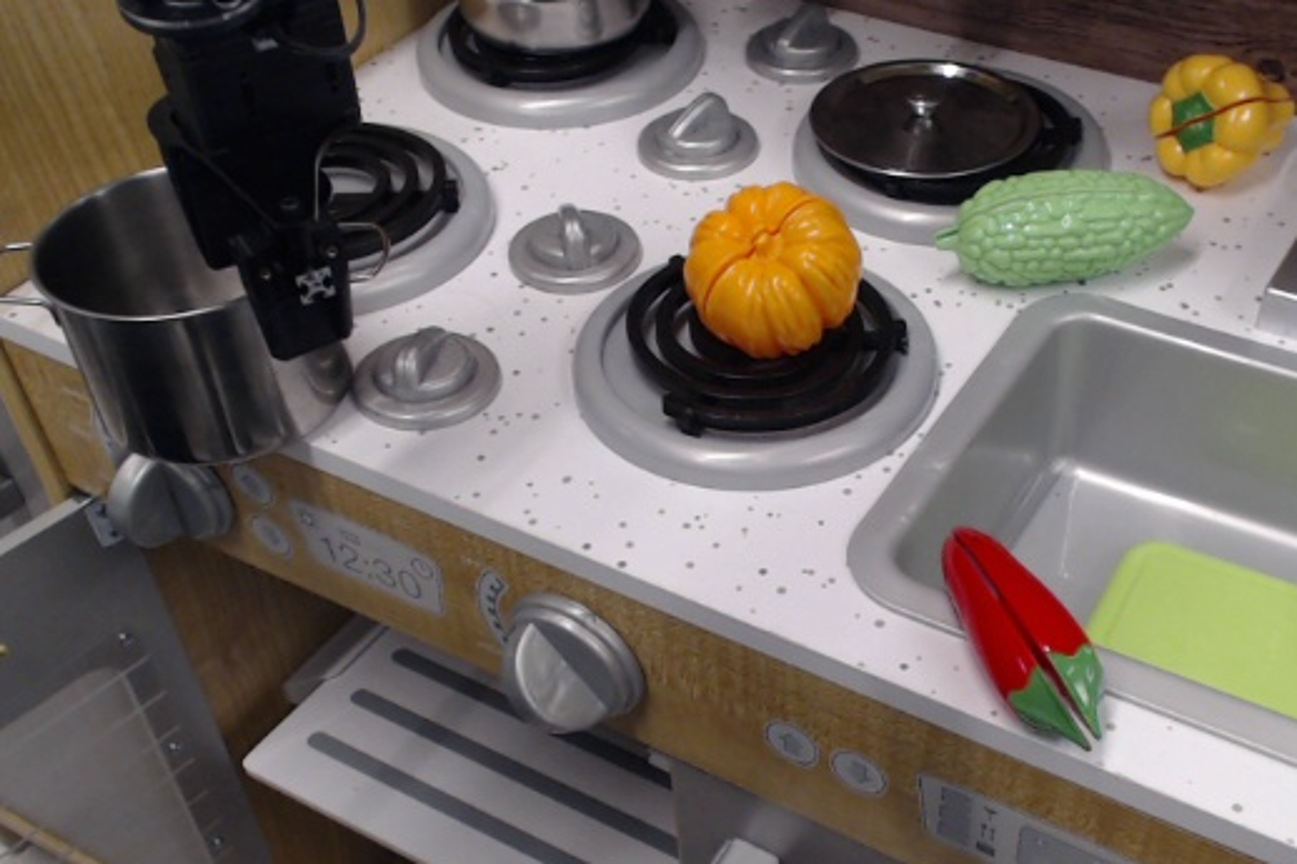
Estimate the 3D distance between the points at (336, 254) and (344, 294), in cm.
1.6
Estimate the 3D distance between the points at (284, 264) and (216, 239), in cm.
8.4
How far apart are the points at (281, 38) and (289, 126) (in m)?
0.028
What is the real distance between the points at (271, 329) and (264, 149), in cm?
5.3
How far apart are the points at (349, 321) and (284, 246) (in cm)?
4.2
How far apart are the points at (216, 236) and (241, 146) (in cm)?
7.5
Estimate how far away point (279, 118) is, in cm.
44.0
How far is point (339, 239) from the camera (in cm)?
44.6
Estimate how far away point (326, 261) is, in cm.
44.9
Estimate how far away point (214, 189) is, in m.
0.493
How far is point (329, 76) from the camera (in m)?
0.439
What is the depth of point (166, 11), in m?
0.401
